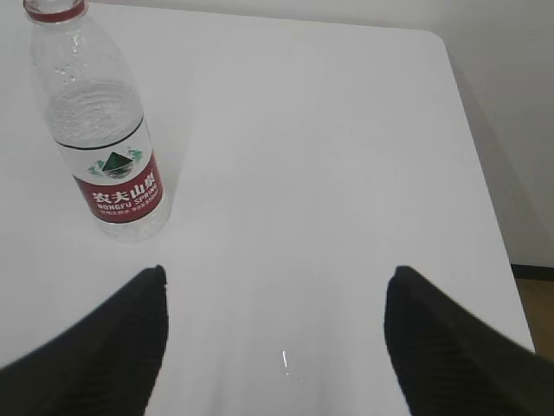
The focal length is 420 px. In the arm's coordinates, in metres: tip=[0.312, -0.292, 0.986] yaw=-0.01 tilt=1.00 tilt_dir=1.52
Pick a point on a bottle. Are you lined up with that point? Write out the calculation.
Bottle: at (101, 130)
Where the gripper would land if lowered vertically: (252, 396)
Offset right in the image ≈ -0.104 m
Offset up in the image ≈ 0.144 m
Image right, in the arm's axes = (cos(yaw), sin(yaw)) = (cos(-0.01), sin(-0.01)) = (1.000, -0.010)
Image up, in the arm's axes = (-sin(yaw), cos(yaw)) = (0.010, 1.000)
Move = offset right * image right + offset up * image up = -0.104 * (1.000, -0.010) + 0.144 * (0.010, 1.000) = (-0.103, 0.145) m
New position = tip + move = (0.312, -0.292) + (-0.103, 0.145) = (0.209, -0.147) m
Distance to move = sqrt((-0.103)^2 + 0.145^2) = 0.178 m
Lined up (within 0.02 m)? 0.178 >= 0.02, so no
